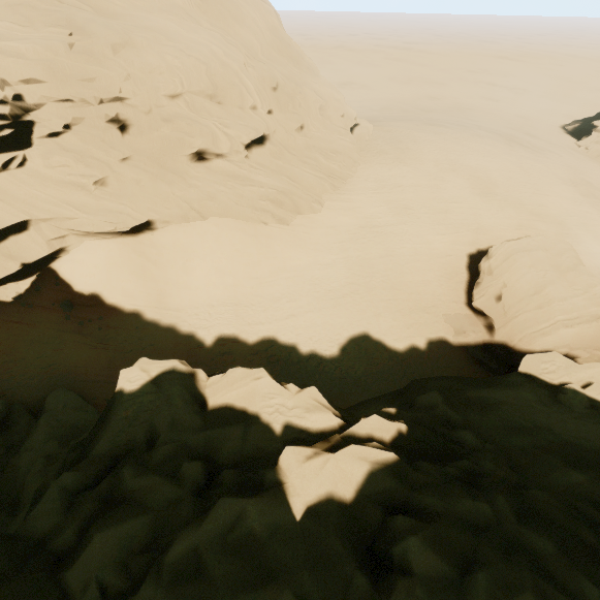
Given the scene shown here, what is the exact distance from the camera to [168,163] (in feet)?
76.0

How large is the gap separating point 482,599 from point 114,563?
5754 millimetres

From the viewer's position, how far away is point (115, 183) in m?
21.3

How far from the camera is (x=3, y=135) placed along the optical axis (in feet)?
56.7

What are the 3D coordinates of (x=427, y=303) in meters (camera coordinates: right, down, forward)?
(9.68, 0.20, 25.60)

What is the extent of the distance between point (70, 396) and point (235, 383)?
1049 centimetres

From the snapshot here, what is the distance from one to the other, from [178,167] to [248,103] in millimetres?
7742

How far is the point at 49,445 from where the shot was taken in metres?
12.5

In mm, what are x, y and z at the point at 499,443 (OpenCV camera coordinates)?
(6244, 4495, 10666)

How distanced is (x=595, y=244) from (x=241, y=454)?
137 ft

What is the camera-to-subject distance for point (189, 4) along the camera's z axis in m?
24.1

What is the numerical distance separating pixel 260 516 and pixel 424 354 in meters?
20.4

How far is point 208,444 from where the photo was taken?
7.62 metres

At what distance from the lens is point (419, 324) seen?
24491 mm

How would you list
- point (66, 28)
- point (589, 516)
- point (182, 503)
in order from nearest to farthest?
point (182, 503) → point (589, 516) → point (66, 28)

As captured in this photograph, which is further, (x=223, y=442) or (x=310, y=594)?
(x=223, y=442)

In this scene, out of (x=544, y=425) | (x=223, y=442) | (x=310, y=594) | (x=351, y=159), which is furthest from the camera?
(x=351, y=159)

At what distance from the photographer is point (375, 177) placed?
33.7 metres

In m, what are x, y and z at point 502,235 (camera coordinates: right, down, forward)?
(18.65, -5.96, 31.02)

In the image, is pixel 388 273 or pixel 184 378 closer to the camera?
pixel 184 378

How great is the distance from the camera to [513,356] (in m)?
22.8

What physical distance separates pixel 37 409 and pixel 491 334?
27678 mm

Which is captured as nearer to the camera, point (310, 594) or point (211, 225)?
point (310, 594)
